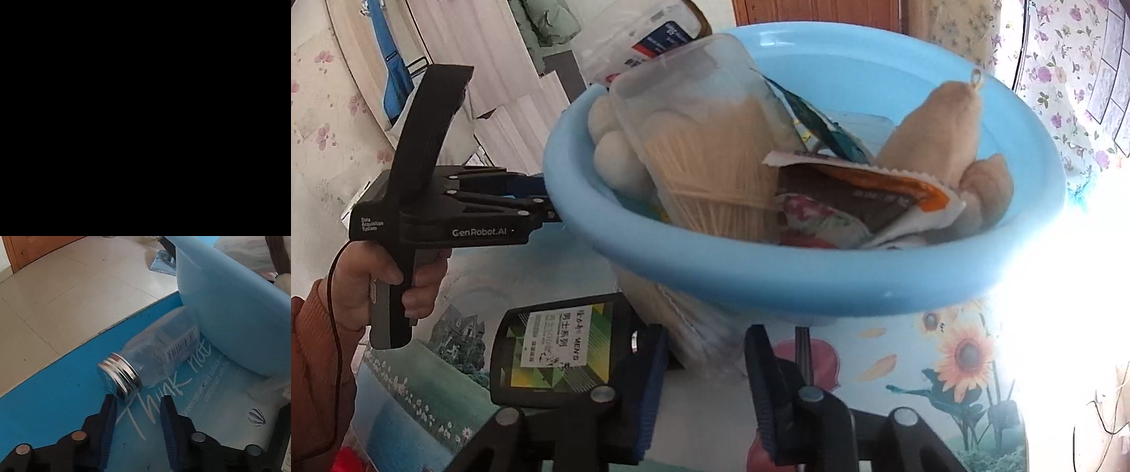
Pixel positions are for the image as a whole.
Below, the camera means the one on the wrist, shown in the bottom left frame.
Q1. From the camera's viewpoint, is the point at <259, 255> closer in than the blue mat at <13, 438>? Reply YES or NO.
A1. YES

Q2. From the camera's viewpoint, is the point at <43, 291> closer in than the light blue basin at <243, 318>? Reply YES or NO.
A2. NO

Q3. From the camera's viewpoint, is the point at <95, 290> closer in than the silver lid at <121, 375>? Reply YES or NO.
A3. NO

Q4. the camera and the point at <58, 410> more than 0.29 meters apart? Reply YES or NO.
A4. NO

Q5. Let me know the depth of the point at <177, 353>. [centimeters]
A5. 13.4 centimeters

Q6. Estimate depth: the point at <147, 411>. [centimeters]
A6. 13.1 centimeters

